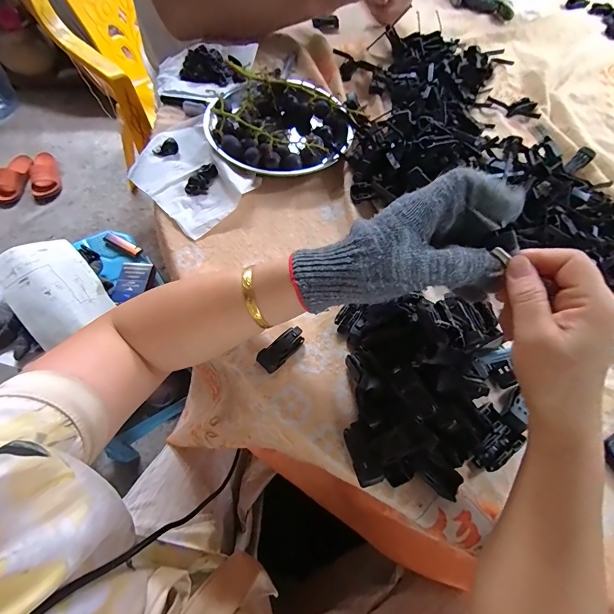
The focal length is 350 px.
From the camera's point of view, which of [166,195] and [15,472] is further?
[166,195]

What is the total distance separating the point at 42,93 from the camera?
1.876m

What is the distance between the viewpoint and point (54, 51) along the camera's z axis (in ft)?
5.898

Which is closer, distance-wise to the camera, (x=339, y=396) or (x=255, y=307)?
(x=255, y=307)

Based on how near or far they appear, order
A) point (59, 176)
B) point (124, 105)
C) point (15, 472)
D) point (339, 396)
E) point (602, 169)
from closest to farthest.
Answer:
point (15, 472), point (339, 396), point (602, 169), point (124, 105), point (59, 176)

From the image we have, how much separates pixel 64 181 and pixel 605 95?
1889 mm

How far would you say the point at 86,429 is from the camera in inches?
9.54

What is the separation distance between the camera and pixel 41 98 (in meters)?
1.849

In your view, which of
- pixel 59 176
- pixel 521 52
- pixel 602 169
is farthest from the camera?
pixel 59 176

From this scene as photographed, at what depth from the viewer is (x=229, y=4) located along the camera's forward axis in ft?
1.858

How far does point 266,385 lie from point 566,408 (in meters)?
0.219

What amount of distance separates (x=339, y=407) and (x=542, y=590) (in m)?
0.173

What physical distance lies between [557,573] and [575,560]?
0.014m

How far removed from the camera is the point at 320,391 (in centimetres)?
32.0

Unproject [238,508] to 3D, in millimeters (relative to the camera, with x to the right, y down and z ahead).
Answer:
(-102, 299, 525)

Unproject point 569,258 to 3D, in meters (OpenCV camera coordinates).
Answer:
(0.159, -0.029, 0.215)

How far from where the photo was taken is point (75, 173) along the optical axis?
1.630 m

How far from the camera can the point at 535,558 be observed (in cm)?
22.3

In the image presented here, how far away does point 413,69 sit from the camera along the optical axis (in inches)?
21.61

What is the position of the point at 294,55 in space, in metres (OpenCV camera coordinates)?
(-0.020, -0.405, 0.571)

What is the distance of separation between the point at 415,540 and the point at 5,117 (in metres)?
2.486

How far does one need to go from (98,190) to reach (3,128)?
28.84 inches

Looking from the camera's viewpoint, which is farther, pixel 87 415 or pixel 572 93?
pixel 572 93
